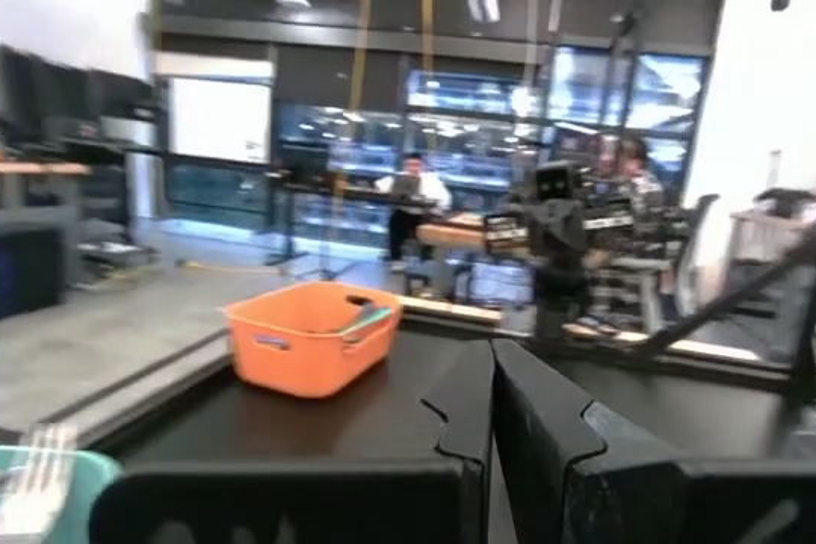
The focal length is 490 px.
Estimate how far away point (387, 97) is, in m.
4.27
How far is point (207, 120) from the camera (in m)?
4.47
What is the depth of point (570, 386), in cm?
8.0
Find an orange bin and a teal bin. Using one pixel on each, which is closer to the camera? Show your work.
Orange bin: pixel (310, 354), depth ≈ 49.8 cm
Teal bin: pixel (2, 455), depth ≈ 26.4 cm
Depths: 26.4 < 49.8
Closer: teal bin
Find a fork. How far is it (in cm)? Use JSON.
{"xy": [24, 516], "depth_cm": 24.6}
